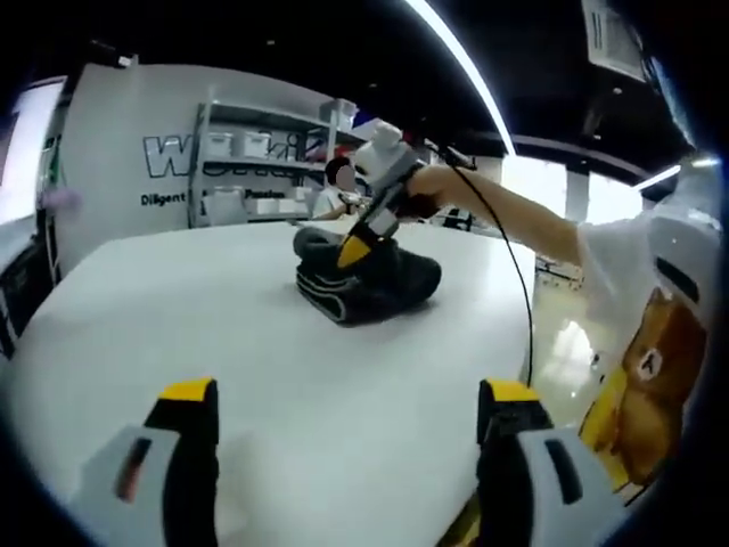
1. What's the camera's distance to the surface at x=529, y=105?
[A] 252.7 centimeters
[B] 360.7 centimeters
[A]
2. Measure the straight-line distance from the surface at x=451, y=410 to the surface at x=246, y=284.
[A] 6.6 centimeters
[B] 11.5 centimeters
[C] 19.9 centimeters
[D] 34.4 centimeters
[D]
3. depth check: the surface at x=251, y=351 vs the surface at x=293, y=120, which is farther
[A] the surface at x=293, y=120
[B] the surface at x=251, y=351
[A]
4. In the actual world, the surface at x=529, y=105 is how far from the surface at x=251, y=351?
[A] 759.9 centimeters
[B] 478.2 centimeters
[B]
